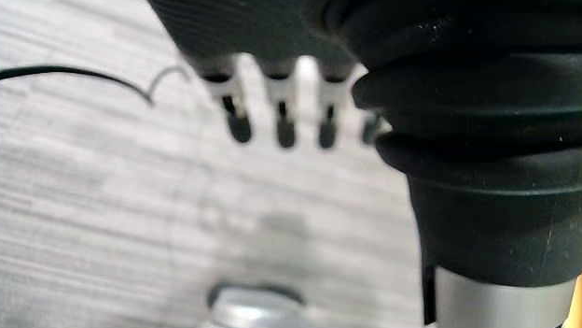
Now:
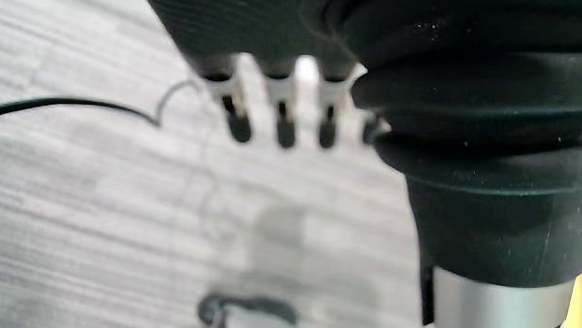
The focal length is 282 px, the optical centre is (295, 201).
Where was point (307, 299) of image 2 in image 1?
[312, 285]
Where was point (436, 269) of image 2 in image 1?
on the gripper
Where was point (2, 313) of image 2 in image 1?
[17, 313]
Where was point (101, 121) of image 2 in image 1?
[102, 123]
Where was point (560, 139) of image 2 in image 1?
on the gripper
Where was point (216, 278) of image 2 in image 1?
[223, 268]
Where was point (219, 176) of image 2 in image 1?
[220, 170]
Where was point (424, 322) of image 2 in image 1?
on the gripper
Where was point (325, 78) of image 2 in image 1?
on the gripper
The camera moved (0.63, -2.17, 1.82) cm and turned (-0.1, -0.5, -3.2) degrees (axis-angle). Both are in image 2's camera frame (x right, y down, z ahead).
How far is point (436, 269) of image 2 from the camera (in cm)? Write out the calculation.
Match in image 1: it moves with the camera, so can't triangulate
Depth ≈ 7.5 cm
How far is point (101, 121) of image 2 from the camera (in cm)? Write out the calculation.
Match in image 1: (102, 123)
Lens distortion: small
With the camera's turn undone = (102, 123) rotated by (0.1, 0.5, 3.2) degrees = (110, 112)
Shift in x = 110 - 101 = 9 px, too small to triangulate
Depth ≈ 54.2 cm
